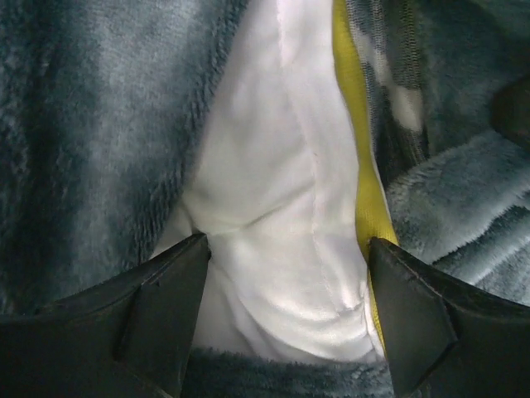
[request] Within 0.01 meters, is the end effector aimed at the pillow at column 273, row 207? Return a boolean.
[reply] false
